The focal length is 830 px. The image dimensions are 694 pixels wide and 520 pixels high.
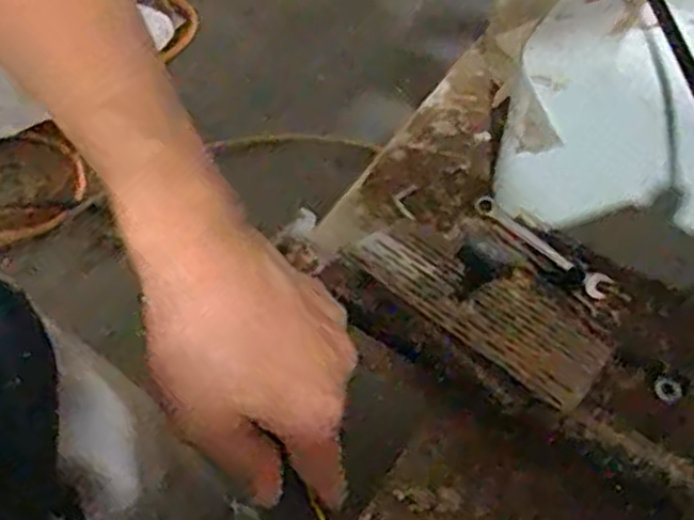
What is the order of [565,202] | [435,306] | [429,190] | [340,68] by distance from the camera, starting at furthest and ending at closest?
[340,68] > [429,190] > [565,202] > [435,306]

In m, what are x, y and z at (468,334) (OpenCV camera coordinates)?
(0.098, 0.060, 0.665)

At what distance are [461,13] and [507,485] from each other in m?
1.552

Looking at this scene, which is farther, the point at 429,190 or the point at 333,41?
the point at 333,41

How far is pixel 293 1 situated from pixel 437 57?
499 mm

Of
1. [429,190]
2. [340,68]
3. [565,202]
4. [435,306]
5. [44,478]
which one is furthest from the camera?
[340,68]

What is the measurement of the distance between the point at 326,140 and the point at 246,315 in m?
1.595

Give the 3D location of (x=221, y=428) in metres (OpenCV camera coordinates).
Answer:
(-0.050, 0.067, 0.339)

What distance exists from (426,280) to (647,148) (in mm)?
224

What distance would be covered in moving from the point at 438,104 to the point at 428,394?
0.401 meters

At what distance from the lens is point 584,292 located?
83.6 centimetres

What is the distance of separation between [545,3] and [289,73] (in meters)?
1.441

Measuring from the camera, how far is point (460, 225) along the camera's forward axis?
0.894m

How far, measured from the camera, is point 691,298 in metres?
0.753

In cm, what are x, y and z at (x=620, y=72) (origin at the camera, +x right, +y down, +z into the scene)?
(23.0, -15.8, 67.4)

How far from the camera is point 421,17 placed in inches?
83.17

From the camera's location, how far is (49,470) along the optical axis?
0.546 m

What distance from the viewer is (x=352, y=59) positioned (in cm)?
214.8

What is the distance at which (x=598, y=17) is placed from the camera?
2.267 feet

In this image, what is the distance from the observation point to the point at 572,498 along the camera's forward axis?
2.207ft

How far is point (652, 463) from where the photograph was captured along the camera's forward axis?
64.4cm

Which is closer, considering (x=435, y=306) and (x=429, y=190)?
(x=435, y=306)

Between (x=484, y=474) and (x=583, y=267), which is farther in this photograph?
(x=583, y=267)
